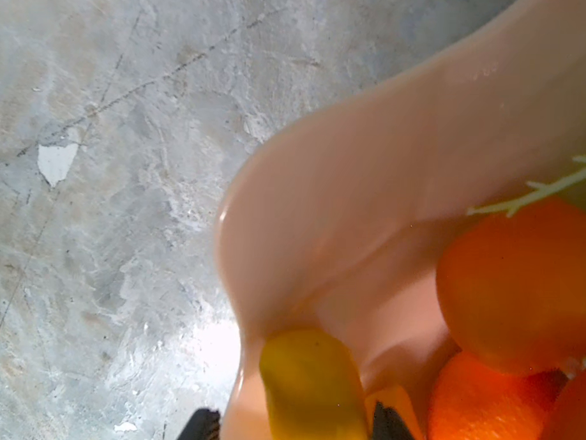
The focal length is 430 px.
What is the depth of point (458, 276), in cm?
9.9
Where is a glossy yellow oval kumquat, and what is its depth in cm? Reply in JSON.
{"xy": [315, 424], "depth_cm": 9.4}
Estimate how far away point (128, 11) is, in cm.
14.7
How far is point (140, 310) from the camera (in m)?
0.17
